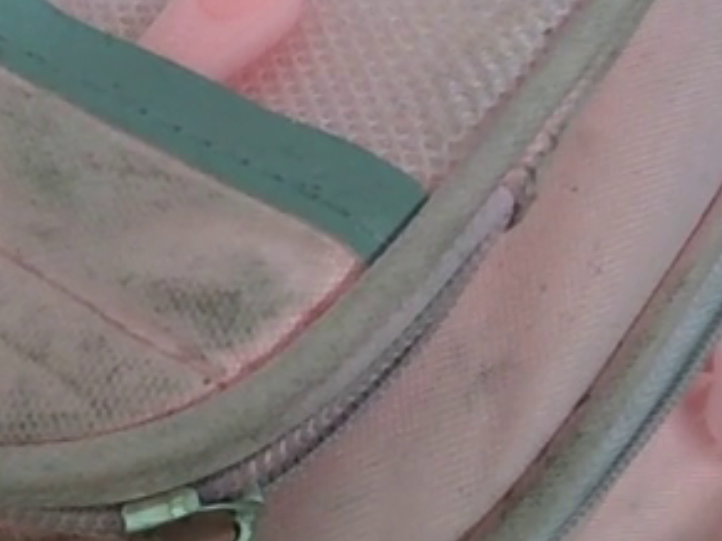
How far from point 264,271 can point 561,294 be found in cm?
4.7

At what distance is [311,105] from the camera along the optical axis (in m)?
0.103

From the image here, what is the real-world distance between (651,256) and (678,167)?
0.012 m

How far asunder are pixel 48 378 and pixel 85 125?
0.027m

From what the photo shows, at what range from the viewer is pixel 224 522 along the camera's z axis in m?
0.093

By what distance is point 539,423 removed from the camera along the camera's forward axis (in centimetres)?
12.4

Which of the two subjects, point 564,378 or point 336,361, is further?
point 564,378

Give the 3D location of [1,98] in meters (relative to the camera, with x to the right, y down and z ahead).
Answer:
(-0.038, -0.018, 0.098)

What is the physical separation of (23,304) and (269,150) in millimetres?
29

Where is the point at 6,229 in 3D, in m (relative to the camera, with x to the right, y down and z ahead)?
(-0.036, -0.004, 0.095)

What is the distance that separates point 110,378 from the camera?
89 millimetres

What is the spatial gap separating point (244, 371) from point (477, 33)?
4.3cm

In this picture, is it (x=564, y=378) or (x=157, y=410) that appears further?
(x=564, y=378)

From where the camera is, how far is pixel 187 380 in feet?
0.296

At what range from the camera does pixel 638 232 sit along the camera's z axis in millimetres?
131

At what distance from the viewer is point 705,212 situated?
0.136 metres

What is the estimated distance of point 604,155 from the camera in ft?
0.424

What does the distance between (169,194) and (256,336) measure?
1.7cm

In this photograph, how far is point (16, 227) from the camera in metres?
0.095

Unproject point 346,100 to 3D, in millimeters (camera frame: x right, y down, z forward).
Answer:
(-2, -18, 103)
